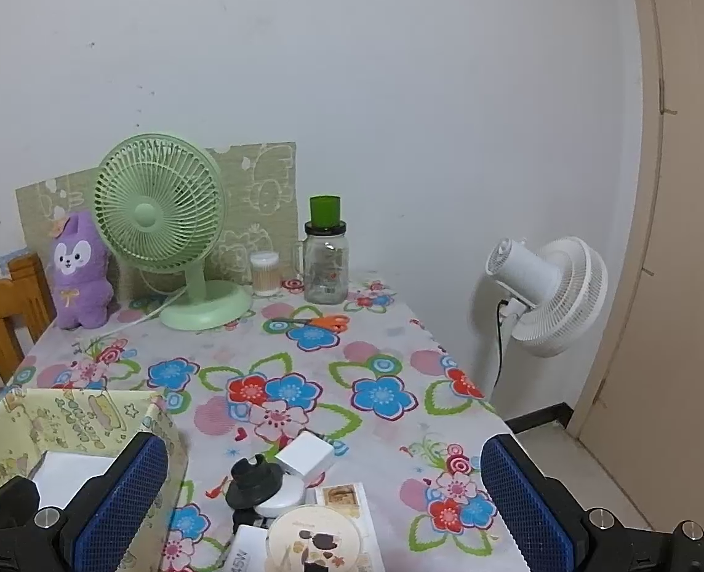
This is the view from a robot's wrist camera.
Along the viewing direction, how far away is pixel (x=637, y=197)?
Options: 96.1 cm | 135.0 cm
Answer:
96.1 cm
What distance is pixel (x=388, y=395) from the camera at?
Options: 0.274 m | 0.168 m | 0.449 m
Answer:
0.449 m
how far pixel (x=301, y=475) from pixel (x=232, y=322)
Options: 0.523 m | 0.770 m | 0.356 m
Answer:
0.356 m
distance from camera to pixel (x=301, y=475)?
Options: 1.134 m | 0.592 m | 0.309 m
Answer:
0.309 m
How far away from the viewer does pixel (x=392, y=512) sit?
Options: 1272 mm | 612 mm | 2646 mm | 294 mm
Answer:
294 mm
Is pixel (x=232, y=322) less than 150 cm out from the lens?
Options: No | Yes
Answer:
Yes
